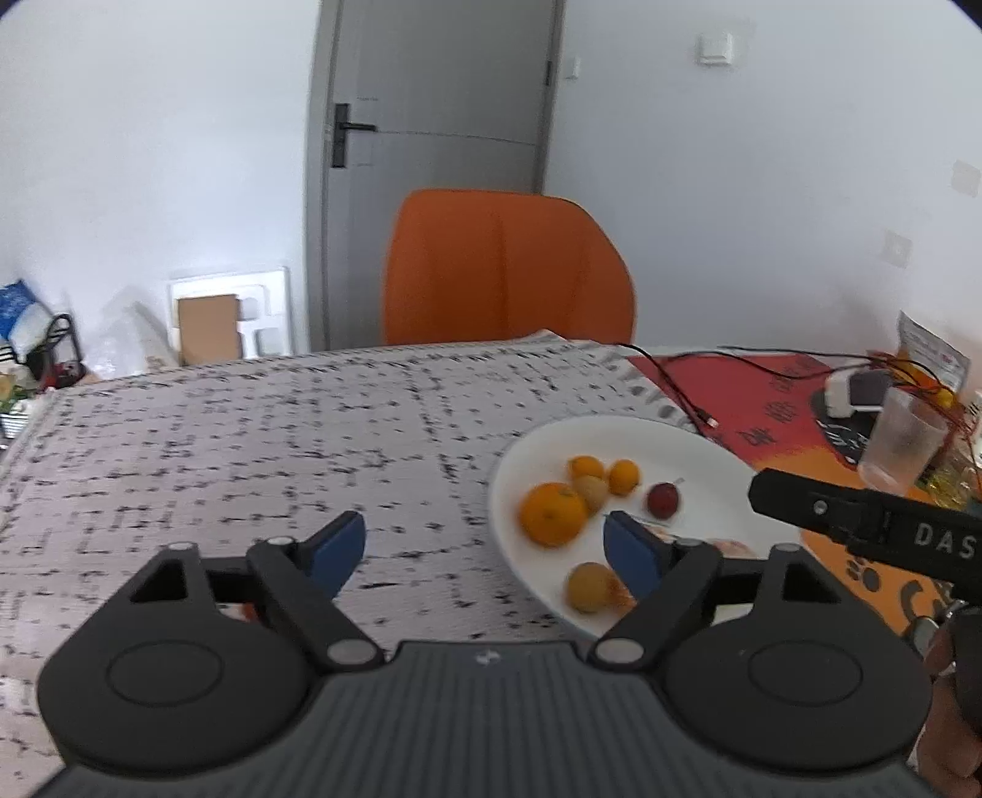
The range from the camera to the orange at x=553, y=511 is 10.0 in.
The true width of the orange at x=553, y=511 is 1.5 in.
